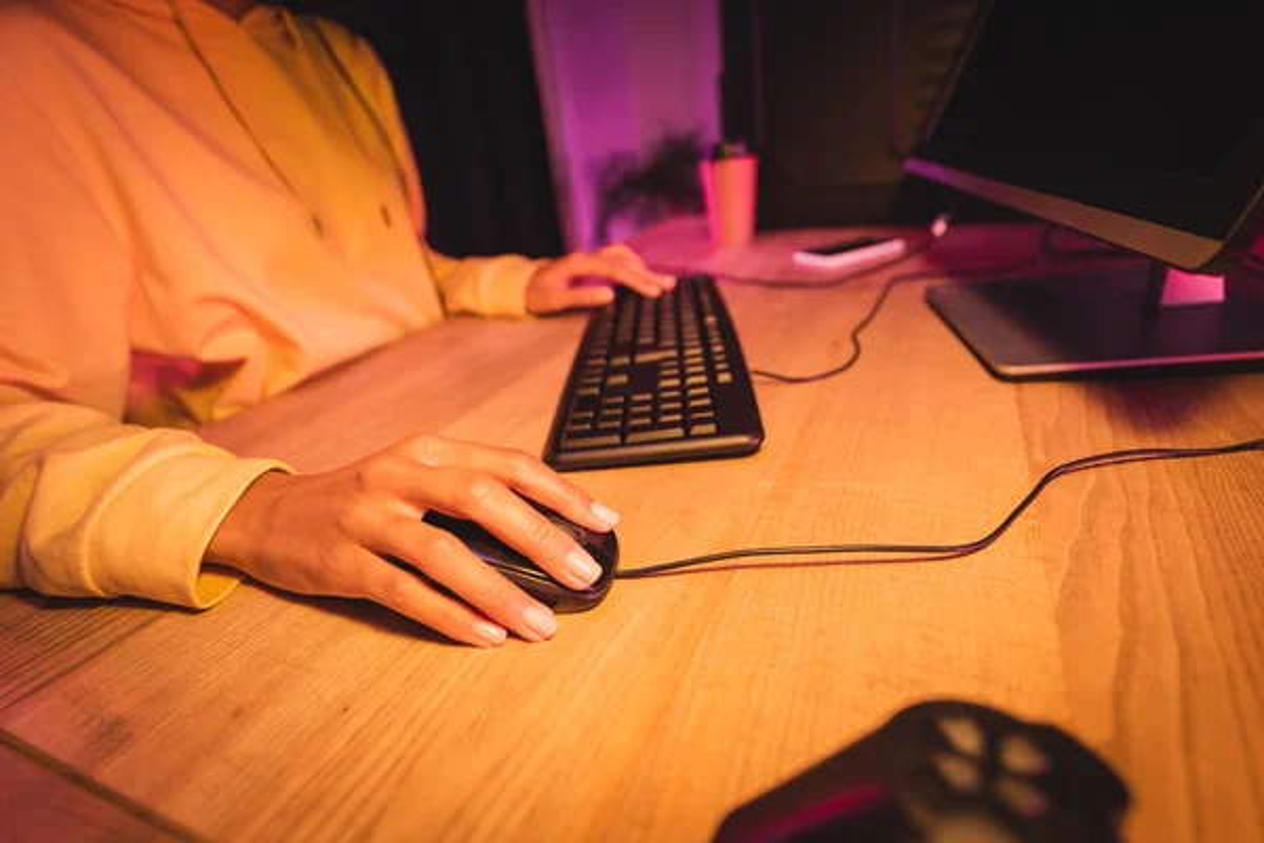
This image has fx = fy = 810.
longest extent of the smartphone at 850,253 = 13.1 centimetres
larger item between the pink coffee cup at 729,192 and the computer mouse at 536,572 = the pink coffee cup
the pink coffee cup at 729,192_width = 7.1 centimetres
